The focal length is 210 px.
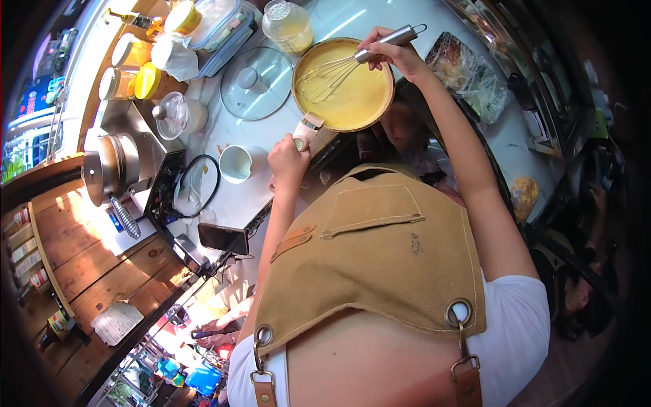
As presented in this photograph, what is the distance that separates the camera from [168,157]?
1.413 ft

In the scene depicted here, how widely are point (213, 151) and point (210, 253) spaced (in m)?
0.32

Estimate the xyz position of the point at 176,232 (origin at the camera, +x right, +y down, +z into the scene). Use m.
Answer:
(-0.492, 0.106, 0.588)

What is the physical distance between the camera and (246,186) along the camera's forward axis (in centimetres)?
50.4

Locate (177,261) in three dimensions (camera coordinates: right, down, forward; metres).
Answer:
(-0.479, 0.200, 0.563)

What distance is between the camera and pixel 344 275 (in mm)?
176

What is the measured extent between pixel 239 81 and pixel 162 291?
2.038ft

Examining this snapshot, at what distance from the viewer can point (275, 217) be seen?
40.5cm

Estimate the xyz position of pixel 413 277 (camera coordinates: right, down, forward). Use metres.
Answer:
(0.077, 0.062, 0.152)

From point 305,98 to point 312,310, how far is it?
0.40m

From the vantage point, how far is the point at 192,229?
1.890 ft

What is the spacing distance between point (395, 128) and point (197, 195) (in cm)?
75.9

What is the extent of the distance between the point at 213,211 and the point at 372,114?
0.49 m

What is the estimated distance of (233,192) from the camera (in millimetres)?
514

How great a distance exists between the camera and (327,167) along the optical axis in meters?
1.27

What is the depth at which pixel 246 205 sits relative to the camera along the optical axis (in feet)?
1.70

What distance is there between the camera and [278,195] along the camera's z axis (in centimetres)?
40.5
